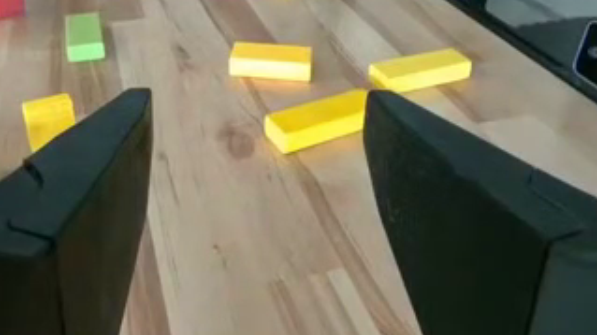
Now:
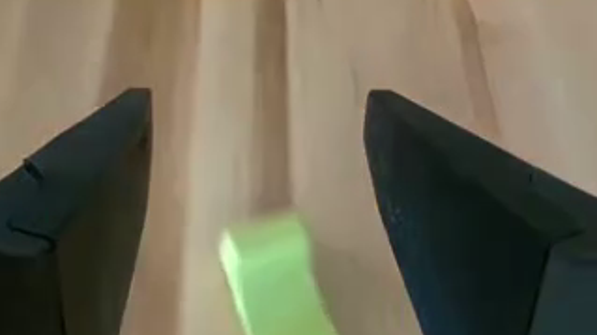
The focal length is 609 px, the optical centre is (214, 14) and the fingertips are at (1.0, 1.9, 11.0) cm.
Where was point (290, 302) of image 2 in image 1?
out of view
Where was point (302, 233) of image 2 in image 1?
out of view
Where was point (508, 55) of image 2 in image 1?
[355, 203]
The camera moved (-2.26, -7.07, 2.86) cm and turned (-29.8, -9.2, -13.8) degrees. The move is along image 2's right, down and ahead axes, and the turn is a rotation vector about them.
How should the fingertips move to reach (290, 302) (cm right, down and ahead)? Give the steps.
Same point in image 1: out of view, so can't triangulate
Depth by eye ≈ 21.2 cm
Right of the camera = (x − centre x) × depth ÷ focal length = (290 − 214) × 21.2 ÷ 609 = 2.6 cm
Down from the camera = (y − centre y) × depth ÷ focal length = (302 − 14) × 21.2 ÷ 609 = 10.0 cm
Offset = (right, down, depth) − fingertips = (2.6, 10.0, 21.2) − (1.0, 1.9, 11.0) = (1.6, 8.1, 10.2) cm
Between the fingers? no
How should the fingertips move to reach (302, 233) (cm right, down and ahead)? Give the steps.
Same point in image 1: out of view, so can't triangulate
Depth by eye ≈ 22.3 cm
Right of the camera = (x − centre x) × depth ÷ focal length = (302 − 214) × 22.3 ÷ 609 = 3.2 cm
Down from the camera = (y − centre y) × depth ÷ focal length = (233 − 14) × 22.3 ÷ 609 = 8.0 cm
Offset = (right, down, depth) − fingertips = (3.2, 8.0, 22.3) − (1.0, 1.9, 11.0) = (2.2, 6.1, 11.3) cm
Between the fingers? no
